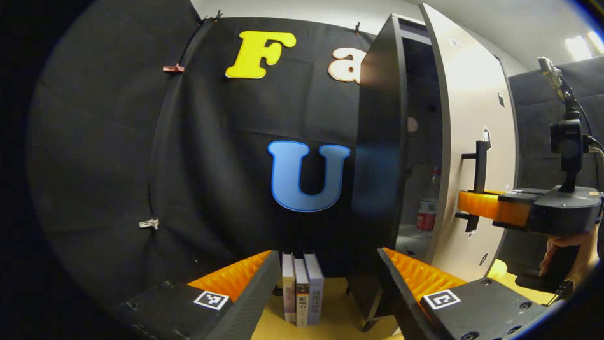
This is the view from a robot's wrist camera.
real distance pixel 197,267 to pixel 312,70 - 1.136 m
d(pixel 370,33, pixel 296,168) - 0.973 m
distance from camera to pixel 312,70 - 0.798 m
